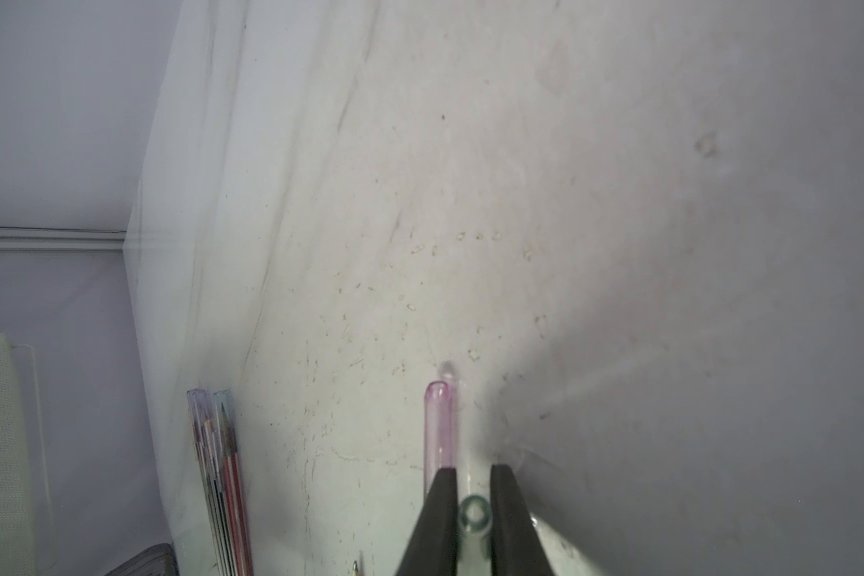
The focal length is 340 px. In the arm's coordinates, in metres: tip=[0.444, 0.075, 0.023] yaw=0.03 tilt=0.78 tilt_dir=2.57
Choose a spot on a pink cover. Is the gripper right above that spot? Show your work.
Pink cover: at (437, 426)
Spot straight below the gripper: (491, 471)
Gap right in the image: about -0.016 m
Gap up in the image: about 0.011 m
Image right, in the arm's axes = (cos(yaw), sin(yaw)) = (cos(0.03), sin(0.03)) = (1.000, 0.030)
Image up, in the arm's axes = (-sin(yaw), cos(yaw)) = (-0.030, 1.000)
Move = gap right * image right + gap up * image up = -0.016 * (1.000, 0.030) + 0.011 * (-0.030, 1.000) = (-0.016, 0.011) m
Goal = tip + move = (0.444, 0.075) + (-0.016, 0.011) = (0.428, 0.086) m
Distance to move = sqrt((-0.016)^2 + 0.011^2) = 0.019 m
Lined up (within 0.02 m)? 0.019 < 0.02, so yes
